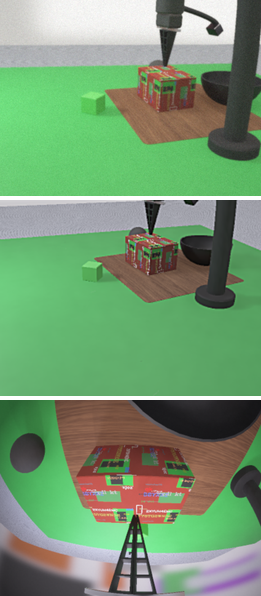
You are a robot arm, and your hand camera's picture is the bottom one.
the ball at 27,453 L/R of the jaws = left
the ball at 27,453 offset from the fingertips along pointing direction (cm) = 3.6
